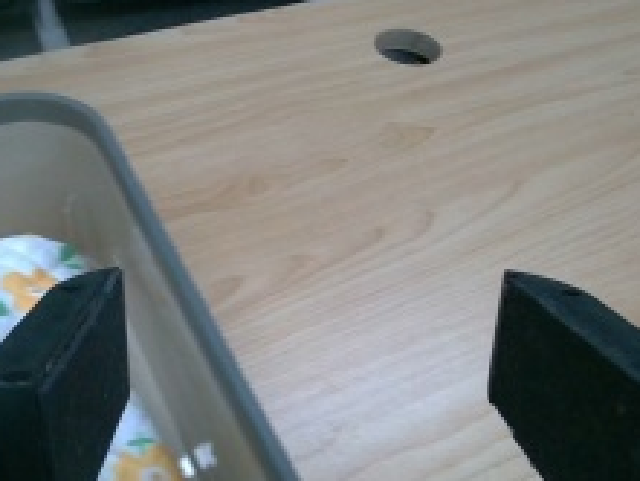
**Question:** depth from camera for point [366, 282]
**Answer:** 31.9 cm, roughly.

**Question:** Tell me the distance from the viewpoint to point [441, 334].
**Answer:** It's 30.3 cm away.

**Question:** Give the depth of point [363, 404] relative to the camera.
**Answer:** That's 27.2 cm.

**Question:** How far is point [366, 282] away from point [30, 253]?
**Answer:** About 15.9 cm, straight-line.

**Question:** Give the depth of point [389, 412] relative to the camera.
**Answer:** 27.1 cm.

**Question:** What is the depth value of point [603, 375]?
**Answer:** Looks like 7.8 cm.

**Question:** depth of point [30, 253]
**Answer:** Approximately 24.9 cm.

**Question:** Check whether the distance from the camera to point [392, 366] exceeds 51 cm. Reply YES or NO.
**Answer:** NO

